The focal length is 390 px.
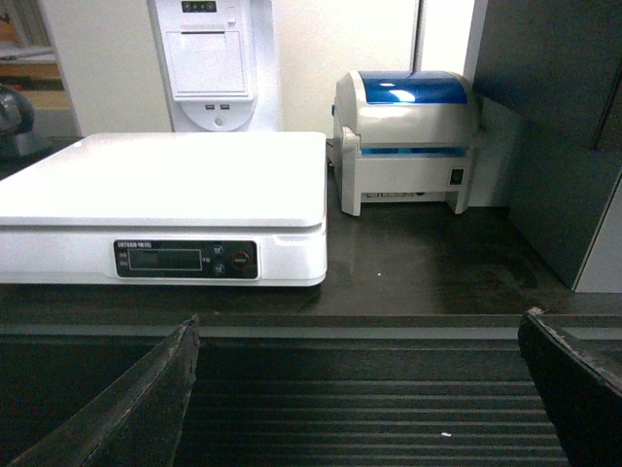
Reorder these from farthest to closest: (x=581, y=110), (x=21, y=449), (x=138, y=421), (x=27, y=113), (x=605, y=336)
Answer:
1. (x=27, y=113)
2. (x=21, y=449)
3. (x=605, y=336)
4. (x=581, y=110)
5. (x=138, y=421)

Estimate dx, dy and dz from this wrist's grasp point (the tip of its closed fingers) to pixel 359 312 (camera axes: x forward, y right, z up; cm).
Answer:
(27.0, 3.0, -4.4)

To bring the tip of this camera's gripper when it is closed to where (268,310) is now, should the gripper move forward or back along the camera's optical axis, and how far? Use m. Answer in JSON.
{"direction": "forward", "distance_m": 0.272}

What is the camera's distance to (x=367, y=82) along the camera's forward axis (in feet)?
1.640

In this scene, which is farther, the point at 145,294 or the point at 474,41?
the point at 474,41

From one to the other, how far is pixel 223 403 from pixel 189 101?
45.1cm

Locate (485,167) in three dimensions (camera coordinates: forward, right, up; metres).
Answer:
(0.523, 0.223, 0.099)

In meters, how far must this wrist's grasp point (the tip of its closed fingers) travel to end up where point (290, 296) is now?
0.295

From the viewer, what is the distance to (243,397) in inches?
16.22

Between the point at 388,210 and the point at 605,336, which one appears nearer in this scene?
the point at 605,336

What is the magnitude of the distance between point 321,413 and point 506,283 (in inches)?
9.44

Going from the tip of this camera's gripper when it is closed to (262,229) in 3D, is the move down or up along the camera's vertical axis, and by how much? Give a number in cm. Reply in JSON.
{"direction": "up", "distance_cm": 3.4}

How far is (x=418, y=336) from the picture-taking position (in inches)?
15.03

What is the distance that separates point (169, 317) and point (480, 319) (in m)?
0.292

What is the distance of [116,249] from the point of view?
0.357 meters

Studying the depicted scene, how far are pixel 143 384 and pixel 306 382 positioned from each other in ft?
1.147

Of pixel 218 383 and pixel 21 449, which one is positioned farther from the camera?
pixel 21 449

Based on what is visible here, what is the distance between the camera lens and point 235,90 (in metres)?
0.596

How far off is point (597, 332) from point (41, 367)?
0.541m

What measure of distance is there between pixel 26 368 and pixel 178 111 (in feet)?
1.418

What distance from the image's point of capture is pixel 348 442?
441 millimetres

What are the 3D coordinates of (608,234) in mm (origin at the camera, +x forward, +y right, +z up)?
(353, 261, 6)

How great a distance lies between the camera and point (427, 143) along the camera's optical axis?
0.492 meters

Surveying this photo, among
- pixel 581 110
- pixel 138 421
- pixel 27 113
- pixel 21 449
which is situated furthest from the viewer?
pixel 27 113

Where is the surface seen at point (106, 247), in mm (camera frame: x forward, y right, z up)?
(359, -193, -5)

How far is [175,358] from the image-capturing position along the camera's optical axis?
0.279ft

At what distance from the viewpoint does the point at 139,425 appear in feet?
0.241
